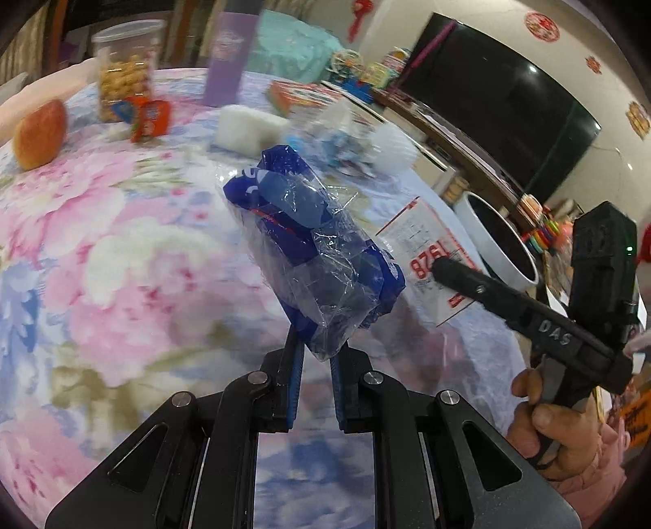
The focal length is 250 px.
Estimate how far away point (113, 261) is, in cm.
13.3
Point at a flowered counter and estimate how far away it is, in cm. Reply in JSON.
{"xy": [121, 252], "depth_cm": 14.0}
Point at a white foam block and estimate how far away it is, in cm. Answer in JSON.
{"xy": [248, 130], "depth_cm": 22.5}
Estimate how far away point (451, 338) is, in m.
0.20
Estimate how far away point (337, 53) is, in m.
1.35
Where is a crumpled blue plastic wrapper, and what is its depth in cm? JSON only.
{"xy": [313, 252], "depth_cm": 9.6}
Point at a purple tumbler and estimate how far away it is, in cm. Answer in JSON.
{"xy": [228, 61], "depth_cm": 25.6}
